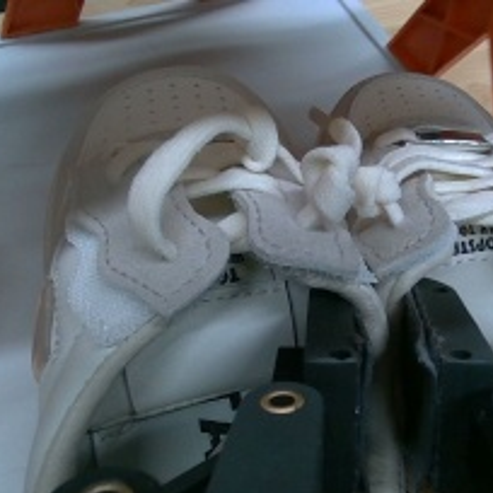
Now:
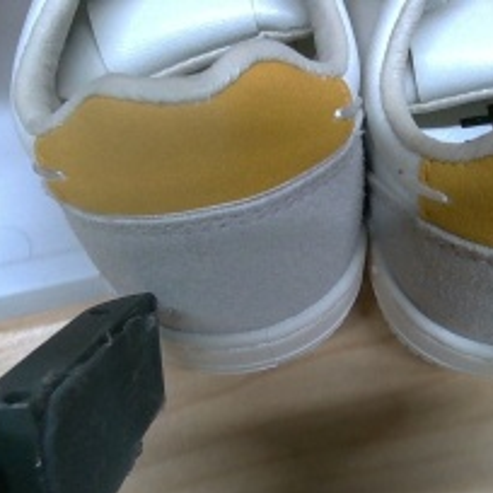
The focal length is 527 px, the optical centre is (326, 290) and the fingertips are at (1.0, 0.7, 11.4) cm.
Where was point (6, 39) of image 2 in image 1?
[3, 292]
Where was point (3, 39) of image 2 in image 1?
[1, 292]
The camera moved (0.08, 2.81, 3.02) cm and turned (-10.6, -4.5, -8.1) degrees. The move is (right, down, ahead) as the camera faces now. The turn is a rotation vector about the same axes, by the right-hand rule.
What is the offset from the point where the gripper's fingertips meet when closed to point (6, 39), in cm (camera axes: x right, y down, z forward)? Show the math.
Same point in image 1: (3, 292)
Lens distortion: small
With the camera's turn undone = (3, 292) rotated by (10.6, 4.5, 8.1) degrees = (60, 154)
Disparity in y = 154 − 39 = 115 px
Pixels from centre = 154 − 290 = -136 px
Depth = (focal length × move down − pixels from centre × move ahead) ÷ disparity = (527 × 2.81 − (-136) × 3.02) ÷ 115 = (1480.87 − (-410.72)) ÷ 115 = 1891.59 ÷ 115 = 16.4 cm
Right of the camera ≈ -10.1 cm
Down from the camera ≈ -7.9 cm
Offset = (right, down, depth) − fingertips = (-10.1, -7.9, 16.4) − (1.0, 0.7, 11.4) = (-11.1, -8.6, 5.0) cm
Between the fingers? no
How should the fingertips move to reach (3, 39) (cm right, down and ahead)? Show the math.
Same point in image 1: (1, 292)
Lens distortion: small
With the camera's turn undone = (1, 292) rotated by (10.6, 4.5, 8.1) degrees = (58, 153)
Disparity in y = 153 − 39 = 114 px
Pixels from centre = 153 − 290 = -137 px
Depth = (focal length × move down − pixels from centre × move ahead) ÷ disparity = (527 × 2.81 − (-137) × 3.02) ÷ 114 = (1480.87 − (-413.74)) ÷ 114 = 1894.61 ÷ 114 = 16.6 cm
Right of the camera ≈ -10.3 cm
Down from the camera ≈ -8.0 cm
Offset = (right, down, depth) − fingertips = (-10.3, -8.0, 16.6) − (1.0, 0.7, 11.4) = (-11.3, -8.7, 5.2) cm
Between the fingers? no
